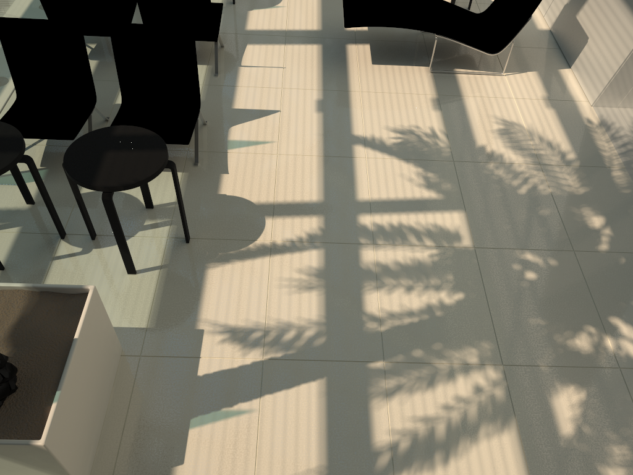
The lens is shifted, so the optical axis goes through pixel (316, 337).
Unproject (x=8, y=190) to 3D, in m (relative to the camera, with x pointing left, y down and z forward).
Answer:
(2.58, -1.24, 4.52)

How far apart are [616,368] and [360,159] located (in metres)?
2.80

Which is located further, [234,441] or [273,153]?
[273,153]

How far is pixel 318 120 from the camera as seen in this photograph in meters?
5.32

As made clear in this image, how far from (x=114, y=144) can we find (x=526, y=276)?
3185 millimetres

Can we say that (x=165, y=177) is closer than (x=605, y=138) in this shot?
Yes

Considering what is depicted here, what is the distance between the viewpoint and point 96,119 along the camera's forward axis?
17.0 feet

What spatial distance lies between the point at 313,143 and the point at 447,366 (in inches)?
104

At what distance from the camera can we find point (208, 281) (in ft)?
13.2

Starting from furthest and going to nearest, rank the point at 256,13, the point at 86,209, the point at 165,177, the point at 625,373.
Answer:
the point at 256,13 > the point at 165,177 > the point at 86,209 > the point at 625,373

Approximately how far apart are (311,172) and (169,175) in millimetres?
1252

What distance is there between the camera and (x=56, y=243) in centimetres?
418

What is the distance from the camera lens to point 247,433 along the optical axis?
332cm

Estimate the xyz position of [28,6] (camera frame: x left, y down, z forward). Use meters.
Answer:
(3.01, -3.46, 5.63)

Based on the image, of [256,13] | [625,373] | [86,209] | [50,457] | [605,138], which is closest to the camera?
[50,457]

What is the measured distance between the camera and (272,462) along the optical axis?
3.21 m

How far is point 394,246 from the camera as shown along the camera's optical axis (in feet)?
14.2

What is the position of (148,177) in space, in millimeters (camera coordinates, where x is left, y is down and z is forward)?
(1096, -1044, 3518)

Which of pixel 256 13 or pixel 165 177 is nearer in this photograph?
pixel 165 177

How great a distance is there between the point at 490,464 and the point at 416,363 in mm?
816

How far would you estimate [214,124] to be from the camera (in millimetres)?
5206

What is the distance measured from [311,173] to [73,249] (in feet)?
6.92

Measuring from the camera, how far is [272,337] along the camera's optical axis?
12.3ft
